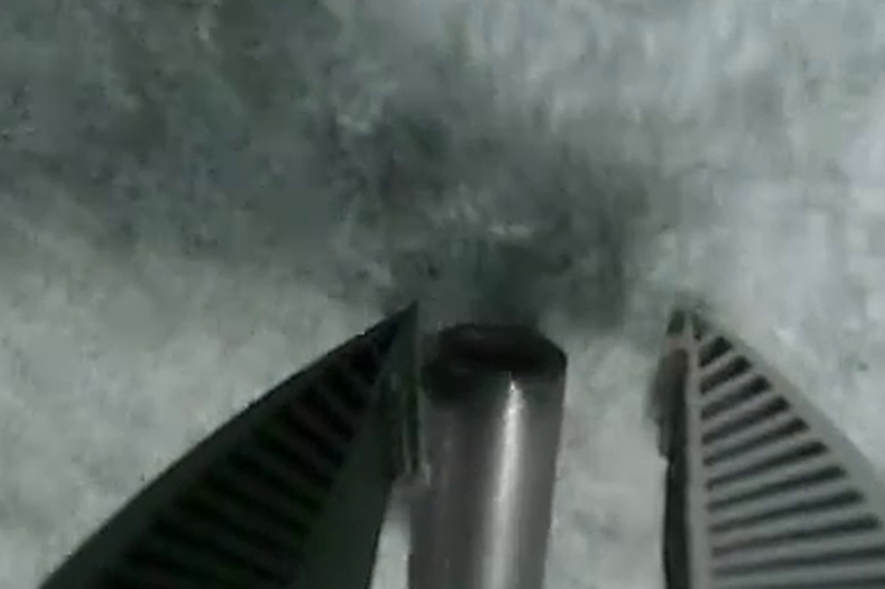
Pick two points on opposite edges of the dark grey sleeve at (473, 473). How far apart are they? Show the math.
Physical size ≈ 1.5 cm
Endpoints: (421, 468), (554, 483)
Apparent size = √((554 - 421)² + (483 - 468)²) = 134 px
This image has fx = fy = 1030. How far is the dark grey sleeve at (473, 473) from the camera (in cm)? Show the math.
Distance from the camera = focal length × physical size / apparent size = 1030 × 1.5 / 134 = 11.5 cm
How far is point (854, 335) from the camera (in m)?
0.128
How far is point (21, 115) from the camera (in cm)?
12.9
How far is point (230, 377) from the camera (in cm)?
13.4
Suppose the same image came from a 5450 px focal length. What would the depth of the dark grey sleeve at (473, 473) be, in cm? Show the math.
Distance from the camera = focal length × physical size / apparent size = 5450 × 1.5 / 134 = 61.0 cm
